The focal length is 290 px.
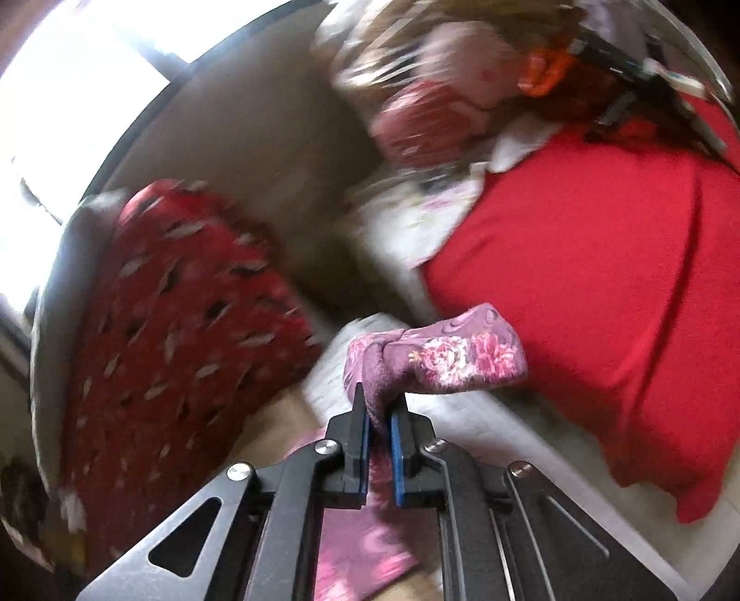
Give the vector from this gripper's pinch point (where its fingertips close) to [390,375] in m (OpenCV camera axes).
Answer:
(0.005, -0.015, -0.028)

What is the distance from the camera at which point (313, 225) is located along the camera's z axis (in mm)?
572

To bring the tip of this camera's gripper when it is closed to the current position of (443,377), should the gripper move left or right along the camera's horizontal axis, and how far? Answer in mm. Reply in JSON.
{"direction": "right", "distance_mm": 24}

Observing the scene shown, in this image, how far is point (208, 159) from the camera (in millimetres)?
425

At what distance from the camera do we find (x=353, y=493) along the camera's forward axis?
62mm

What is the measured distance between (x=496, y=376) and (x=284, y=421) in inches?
9.43

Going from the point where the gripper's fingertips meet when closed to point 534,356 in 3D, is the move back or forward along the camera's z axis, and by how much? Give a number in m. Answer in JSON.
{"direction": "forward", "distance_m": 0.074}

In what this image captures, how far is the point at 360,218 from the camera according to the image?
440 millimetres

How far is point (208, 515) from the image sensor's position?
4.7 cm

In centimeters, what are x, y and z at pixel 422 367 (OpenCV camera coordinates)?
(1.8, 1.9, 10.2)

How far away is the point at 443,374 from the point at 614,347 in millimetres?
149

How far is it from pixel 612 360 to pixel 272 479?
0.208 metres

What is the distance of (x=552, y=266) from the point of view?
20.2 cm

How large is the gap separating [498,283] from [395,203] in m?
0.214

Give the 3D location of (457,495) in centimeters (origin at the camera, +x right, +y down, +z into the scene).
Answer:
(1.9, 4.2, 5.4)

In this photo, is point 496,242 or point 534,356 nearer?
point 534,356

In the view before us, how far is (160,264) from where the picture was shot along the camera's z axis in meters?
0.274

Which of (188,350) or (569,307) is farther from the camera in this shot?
(188,350)

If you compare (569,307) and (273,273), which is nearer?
(569,307)

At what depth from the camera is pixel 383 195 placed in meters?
0.416

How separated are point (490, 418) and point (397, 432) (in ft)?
0.434

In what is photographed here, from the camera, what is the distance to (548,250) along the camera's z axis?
0.210 meters

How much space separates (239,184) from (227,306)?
11.67 inches

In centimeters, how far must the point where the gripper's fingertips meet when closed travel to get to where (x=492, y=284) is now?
16.8

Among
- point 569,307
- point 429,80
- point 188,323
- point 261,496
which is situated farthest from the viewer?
point 188,323

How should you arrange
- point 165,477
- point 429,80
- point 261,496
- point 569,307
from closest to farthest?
point 261,496 → point 569,307 → point 429,80 → point 165,477

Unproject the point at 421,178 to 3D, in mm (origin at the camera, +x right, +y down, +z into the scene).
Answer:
(67, -195, 366)
